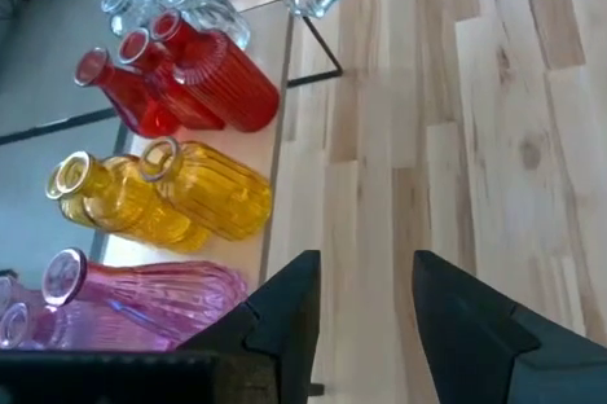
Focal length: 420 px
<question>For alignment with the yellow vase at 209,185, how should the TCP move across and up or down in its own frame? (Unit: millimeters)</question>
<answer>left by 104, down by 44</answer>
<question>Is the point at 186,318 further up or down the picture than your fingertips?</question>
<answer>Down.</answer>
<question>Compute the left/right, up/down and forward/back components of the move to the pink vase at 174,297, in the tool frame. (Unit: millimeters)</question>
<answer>left by 125, down by 114, forward by 159</answer>
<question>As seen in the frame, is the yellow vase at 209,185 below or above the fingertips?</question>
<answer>Above.</answer>
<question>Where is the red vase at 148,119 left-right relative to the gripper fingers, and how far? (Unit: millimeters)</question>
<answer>left by 205</answer>
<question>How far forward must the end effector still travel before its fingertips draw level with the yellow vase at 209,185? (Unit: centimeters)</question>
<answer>19.9</answer>
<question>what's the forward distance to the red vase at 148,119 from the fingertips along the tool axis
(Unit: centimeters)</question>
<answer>33.9</answer>
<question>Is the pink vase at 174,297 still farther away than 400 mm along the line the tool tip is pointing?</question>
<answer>No.</answer>
